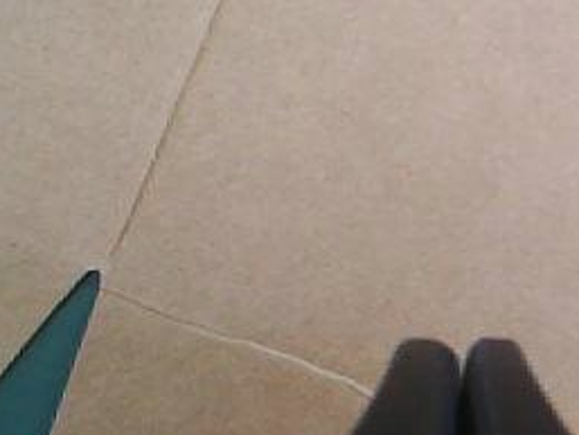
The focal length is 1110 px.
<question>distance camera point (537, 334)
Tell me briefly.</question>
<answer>Its depth is about 19.6 centimetres.</answer>
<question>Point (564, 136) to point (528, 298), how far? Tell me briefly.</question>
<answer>About 3.0 centimetres.</answer>
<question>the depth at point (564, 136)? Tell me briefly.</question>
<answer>Point (564, 136) sits about 19.3 centimetres away.</answer>
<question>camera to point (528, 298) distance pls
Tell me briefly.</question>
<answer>Point (528, 298) sits about 19.5 centimetres away.</answer>
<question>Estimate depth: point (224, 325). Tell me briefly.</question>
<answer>Approximately 20.1 centimetres.</answer>
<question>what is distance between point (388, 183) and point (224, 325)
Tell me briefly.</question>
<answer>It comes to 3.8 centimetres.</answer>
